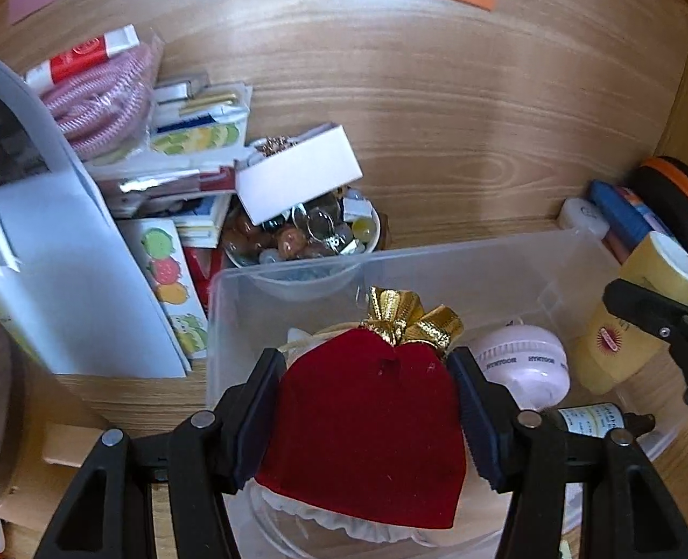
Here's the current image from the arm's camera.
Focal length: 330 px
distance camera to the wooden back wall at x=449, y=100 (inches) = 9
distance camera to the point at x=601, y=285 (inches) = 7
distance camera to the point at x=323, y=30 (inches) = 7
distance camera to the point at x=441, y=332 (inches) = 5
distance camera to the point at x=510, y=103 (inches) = 9
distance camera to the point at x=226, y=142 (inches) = 5
